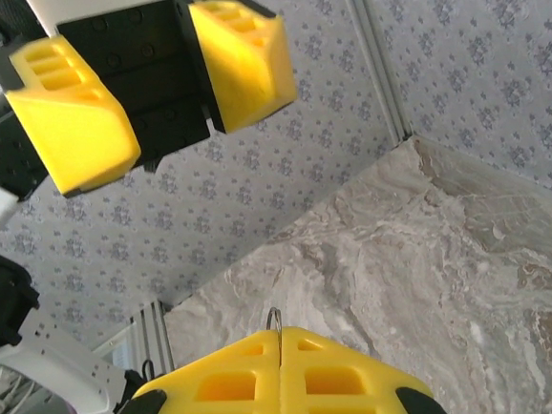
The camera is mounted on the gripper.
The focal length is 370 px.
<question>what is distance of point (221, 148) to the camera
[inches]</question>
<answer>30.9</answer>
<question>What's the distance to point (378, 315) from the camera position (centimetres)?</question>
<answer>59.9</answer>
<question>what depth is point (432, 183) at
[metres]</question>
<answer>0.749</answer>
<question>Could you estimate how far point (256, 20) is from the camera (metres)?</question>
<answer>0.145</answer>
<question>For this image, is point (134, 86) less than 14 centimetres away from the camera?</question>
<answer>No</answer>
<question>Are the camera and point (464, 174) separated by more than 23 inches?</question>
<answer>Yes</answer>
